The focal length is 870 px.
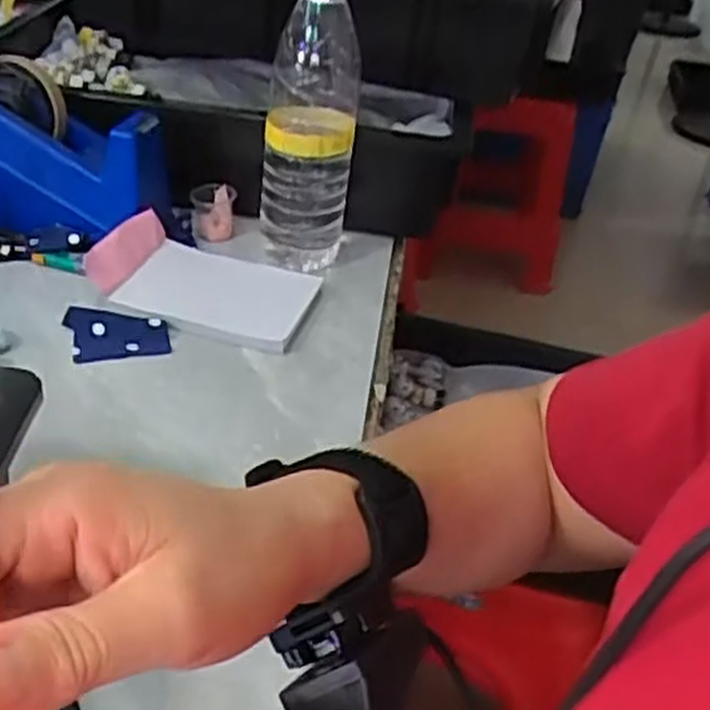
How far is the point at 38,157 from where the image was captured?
62.7cm

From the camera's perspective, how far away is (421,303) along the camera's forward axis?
6.131 ft

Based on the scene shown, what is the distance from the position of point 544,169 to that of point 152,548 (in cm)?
193.8

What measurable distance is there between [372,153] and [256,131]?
97 millimetres

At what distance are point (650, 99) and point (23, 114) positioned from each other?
2367mm

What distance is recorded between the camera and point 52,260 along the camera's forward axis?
2.097ft

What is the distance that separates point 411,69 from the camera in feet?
2.289

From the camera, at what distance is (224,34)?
85.7 cm

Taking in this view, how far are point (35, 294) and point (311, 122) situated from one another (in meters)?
0.229

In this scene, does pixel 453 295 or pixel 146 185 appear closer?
pixel 146 185

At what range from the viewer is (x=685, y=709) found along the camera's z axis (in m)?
0.225

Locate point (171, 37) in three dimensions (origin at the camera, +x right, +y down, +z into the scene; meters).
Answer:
(-0.175, -0.300, 0.839)

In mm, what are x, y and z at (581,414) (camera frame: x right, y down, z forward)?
(91, 24, 363)

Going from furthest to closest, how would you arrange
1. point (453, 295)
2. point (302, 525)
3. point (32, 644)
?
point (453, 295) > point (302, 525) > point (32, 644)

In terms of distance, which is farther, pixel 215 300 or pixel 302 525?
pixel 215 300

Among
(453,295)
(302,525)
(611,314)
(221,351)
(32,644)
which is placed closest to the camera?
(32,644)

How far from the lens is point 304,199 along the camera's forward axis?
26.19 inches

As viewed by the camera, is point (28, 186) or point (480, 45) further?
point (480, 45)

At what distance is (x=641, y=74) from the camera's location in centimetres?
268.0

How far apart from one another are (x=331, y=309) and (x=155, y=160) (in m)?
0.173

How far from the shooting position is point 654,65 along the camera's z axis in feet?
8.860

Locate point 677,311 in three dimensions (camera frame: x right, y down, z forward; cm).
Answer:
(91.4, -12.0, 259.5)

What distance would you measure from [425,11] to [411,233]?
16.7cm
